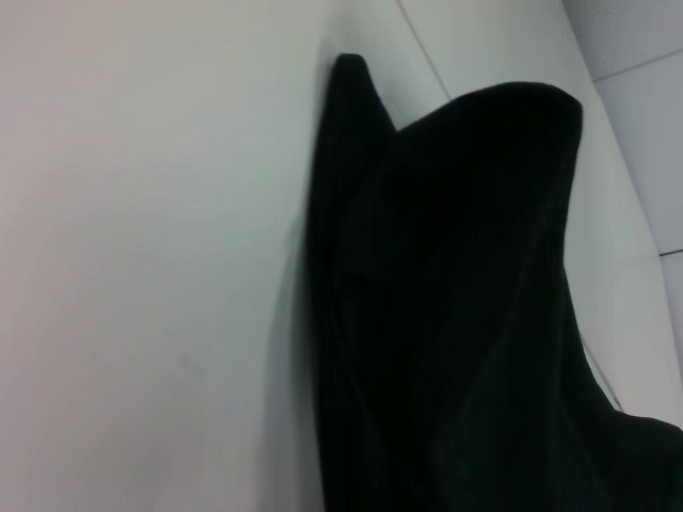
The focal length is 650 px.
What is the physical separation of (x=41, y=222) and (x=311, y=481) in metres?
0.11

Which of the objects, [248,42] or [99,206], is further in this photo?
[248,42]

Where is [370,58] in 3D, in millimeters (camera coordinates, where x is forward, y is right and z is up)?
(302, 17, 94)

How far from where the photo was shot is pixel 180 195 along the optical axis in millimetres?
172

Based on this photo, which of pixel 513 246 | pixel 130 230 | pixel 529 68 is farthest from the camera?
pixel 529 68

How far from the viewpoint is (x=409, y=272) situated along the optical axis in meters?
0.24

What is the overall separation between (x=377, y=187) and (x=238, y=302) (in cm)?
8.7

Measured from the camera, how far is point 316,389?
20.5 centimetres

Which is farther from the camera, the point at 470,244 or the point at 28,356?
the point at 470,244

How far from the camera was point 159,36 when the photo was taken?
179mm

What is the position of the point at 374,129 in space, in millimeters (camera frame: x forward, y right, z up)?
(270, 17, 54)

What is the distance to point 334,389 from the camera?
0.21 metres

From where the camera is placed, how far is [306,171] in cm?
23.0

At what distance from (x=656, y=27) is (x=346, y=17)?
2.531 feet

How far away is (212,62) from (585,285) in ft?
1.58

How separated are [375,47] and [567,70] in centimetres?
55.7

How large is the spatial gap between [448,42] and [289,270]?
26.2 cm

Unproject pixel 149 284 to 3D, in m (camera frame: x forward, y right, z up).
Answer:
(0.156, -0.044, -0.006)

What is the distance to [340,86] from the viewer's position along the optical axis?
25.8cm

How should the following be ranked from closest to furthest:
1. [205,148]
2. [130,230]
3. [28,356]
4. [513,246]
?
[28,356]
[130,230]
[205,148]
[513,246]

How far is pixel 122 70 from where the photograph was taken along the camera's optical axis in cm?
16.4

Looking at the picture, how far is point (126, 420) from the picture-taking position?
14.2 centimetres

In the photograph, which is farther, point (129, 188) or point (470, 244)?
point (470, 244)
